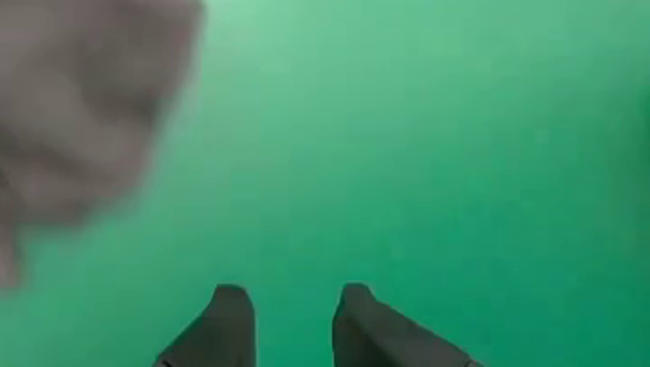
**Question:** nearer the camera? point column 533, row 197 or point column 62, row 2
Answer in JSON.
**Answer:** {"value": "point column 62, row 2"}

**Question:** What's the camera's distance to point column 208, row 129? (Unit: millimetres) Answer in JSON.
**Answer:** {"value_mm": 290}

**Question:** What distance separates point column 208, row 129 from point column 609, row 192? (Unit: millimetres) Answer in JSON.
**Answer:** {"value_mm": 290}

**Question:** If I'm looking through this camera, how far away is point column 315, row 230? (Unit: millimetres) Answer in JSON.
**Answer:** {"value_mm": 315}

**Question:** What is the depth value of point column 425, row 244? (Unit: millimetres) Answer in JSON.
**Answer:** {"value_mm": 351}

